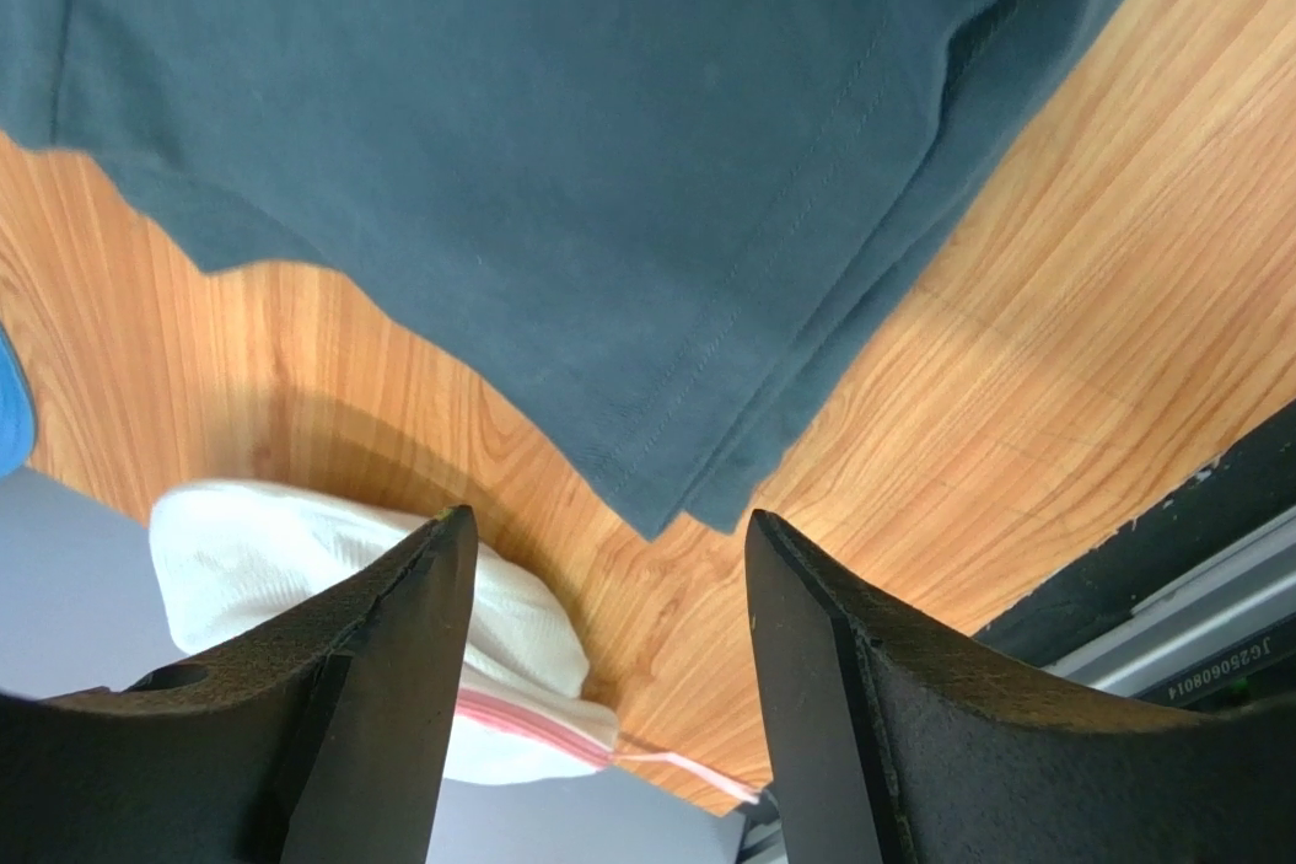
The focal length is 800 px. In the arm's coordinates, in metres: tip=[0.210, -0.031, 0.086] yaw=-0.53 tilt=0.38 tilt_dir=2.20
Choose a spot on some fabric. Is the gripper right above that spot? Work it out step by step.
Fabric: at (634, 177)
Spot straight below the gripper: (704, 346)
Error right in the picture ≈ -0.020 m
Error up in the picture ≈ 0.038 m
Picture right, in the arm's axes = (cos(yaw), sin(yaw)) = (cos(-0.53), sin(-0.53)) = (0.863, -0.506)
Picture up, in the arm's axes = (-sin(yaw), cos(yaw)) = (0.506, 0.863)
Move = error right × picture right + error up × picture up = -0.020 × (0.863, -0.506) + 0.038 × (0.506, 0.863) = (0.002, 0.043) m
Target = tip + move = (0.210, -0.031) + (0.002, 0.043) = (0.212, 0.012) m
Distance to move = √(0.002² + 0.043²) = 0.043 m
Lined up (within 0.02 m)? 0.043 ≥ 0.02, so no
